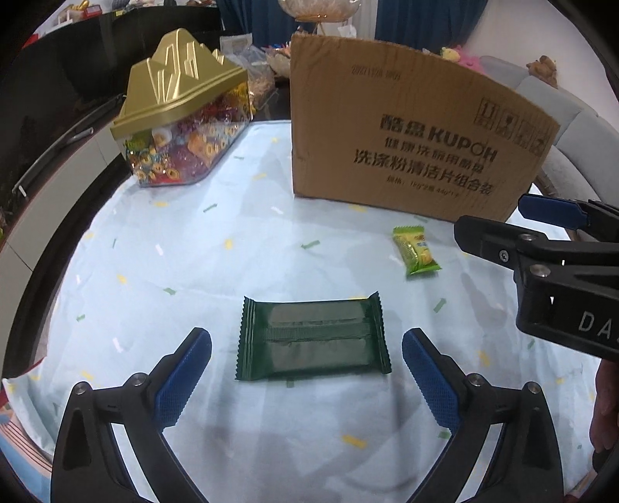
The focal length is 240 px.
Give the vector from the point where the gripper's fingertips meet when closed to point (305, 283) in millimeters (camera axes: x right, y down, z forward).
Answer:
(-1, -20, 37)

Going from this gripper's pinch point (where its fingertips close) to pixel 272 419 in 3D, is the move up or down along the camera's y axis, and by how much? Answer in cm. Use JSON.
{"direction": "down", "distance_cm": 5.5}

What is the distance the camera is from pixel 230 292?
0.163m

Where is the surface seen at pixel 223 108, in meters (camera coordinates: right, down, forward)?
(-0.107, -0.198, 0.245)

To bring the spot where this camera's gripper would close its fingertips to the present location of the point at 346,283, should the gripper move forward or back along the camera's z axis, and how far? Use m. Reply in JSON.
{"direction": "forward", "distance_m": 0.038}

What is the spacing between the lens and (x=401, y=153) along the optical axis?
162 mm

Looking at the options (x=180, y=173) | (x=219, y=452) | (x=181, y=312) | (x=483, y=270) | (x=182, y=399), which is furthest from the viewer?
(x=180, y=173)

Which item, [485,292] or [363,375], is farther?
[485,292]

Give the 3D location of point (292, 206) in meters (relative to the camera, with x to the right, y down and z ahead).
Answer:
(-0.013, -0.052, 0.215)

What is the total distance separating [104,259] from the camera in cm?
17.9

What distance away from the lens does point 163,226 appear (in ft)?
0.667

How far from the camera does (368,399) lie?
122 millimetres

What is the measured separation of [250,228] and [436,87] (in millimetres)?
185

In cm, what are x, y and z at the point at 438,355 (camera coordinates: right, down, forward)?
(5.3, 3.7, 8.1)

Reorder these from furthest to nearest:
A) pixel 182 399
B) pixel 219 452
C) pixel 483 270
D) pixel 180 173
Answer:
1. pixel 180 173
2. pixel 483 270
3. pixel 219 452
4. pixel 182 399

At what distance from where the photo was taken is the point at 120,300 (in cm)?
15.5

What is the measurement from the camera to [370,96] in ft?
0.424

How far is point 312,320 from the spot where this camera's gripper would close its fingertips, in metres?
0.013

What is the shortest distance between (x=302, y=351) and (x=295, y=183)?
146 millimetres

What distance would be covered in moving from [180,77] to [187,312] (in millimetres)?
234

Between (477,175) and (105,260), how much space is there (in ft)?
1.176

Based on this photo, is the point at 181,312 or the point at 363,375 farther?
the point at 181,312

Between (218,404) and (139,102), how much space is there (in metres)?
0.287

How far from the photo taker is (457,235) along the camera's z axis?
10.3 cm

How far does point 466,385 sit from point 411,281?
114 millimetres

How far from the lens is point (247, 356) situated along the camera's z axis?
0.130 meters

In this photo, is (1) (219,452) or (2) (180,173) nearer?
(1) (219,452)
